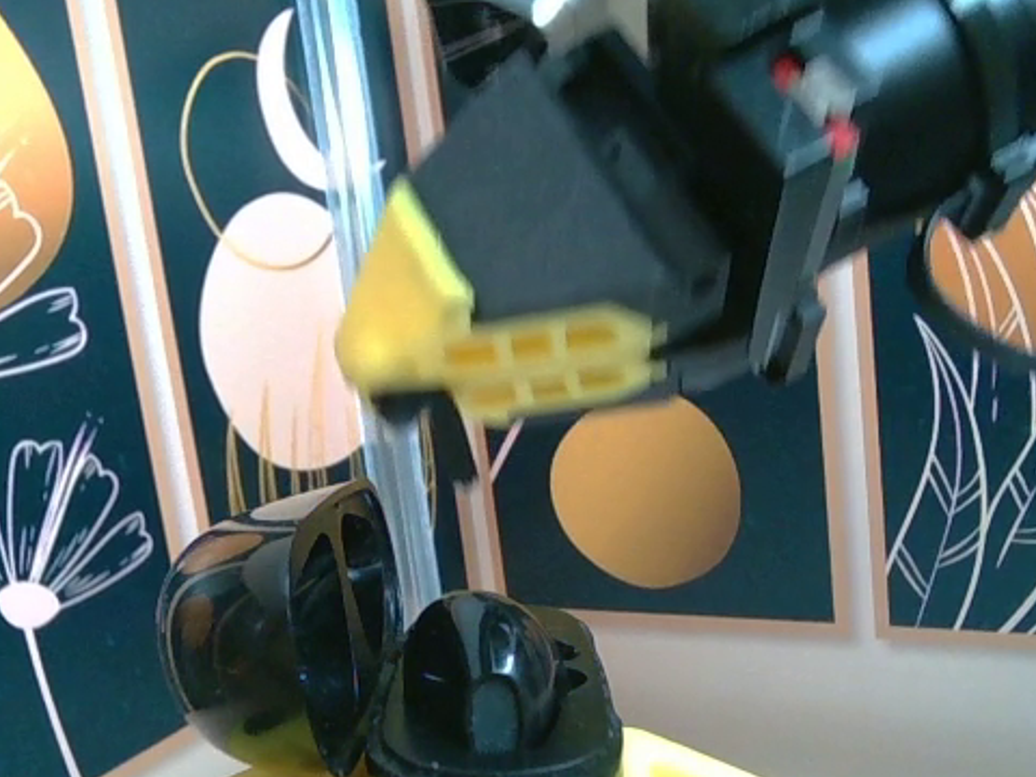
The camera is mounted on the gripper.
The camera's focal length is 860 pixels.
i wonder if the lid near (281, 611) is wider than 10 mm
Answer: yes
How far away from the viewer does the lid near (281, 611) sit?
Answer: Roughly 70 mm.
